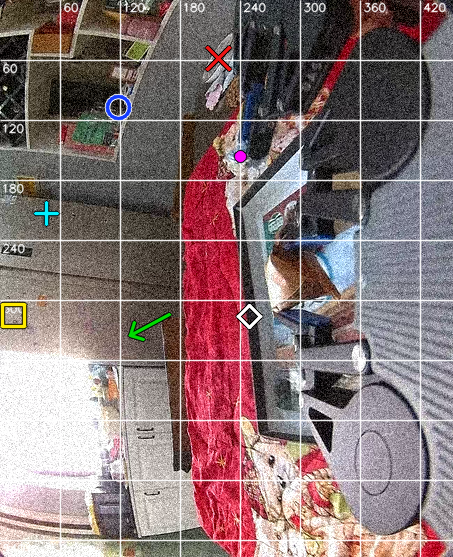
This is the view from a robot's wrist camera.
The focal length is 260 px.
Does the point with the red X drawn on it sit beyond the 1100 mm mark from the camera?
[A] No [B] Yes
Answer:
[A]
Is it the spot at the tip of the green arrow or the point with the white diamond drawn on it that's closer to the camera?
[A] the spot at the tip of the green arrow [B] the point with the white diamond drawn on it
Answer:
[B]
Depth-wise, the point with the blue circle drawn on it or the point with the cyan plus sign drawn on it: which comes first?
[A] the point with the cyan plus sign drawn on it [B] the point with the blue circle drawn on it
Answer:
[B]
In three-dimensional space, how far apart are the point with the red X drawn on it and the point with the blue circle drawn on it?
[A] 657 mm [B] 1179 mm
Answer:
[A]
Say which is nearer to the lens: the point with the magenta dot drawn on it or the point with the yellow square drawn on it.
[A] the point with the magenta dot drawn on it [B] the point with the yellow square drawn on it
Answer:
[A]
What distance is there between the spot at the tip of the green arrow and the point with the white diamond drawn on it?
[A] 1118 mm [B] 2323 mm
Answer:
[A]
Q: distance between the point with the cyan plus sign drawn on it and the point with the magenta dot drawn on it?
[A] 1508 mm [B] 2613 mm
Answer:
[A]
